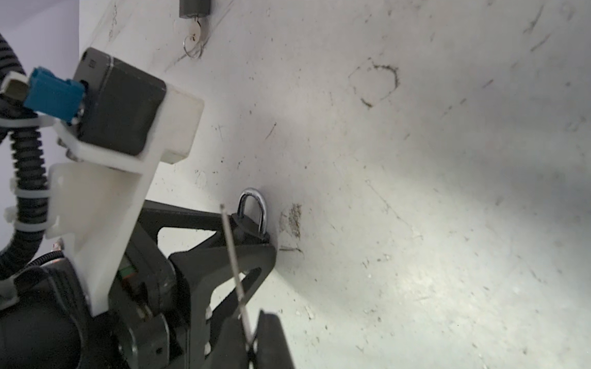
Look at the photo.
Operator: Find the distance between point (156, 214) and the camera.
Robot: 18.9 cm
Operator: What's the distance to point (145, 281) from the camera position?
Robot: 14.4 cm
Operator: Point (120, 99) — depth?
Robot: 11.6 cm
Operator: Of point (325, 298) and point (272, 289), which one is farther from the camera?
Robot: point (272, 289)
Operator: Need to know how much deeper point (242, 13) is than point (535, 360).
Robot: 8.0 cm
Operator: What distance separates point (120, 99) from point (156, 214)?
Robot: 8.7 cm
